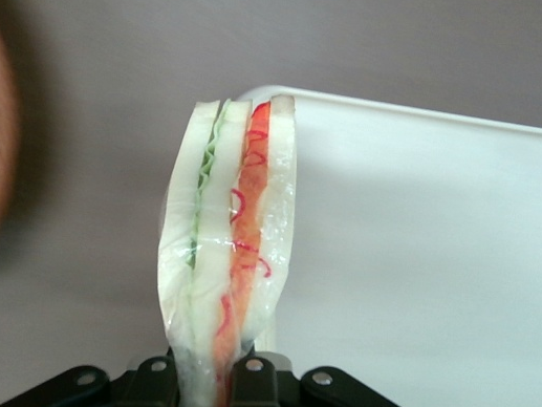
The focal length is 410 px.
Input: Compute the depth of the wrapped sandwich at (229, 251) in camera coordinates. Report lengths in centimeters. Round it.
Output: 14 cm
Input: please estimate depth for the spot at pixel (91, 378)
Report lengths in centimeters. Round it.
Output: 11 cm
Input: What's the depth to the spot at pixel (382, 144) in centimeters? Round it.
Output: 28 cm
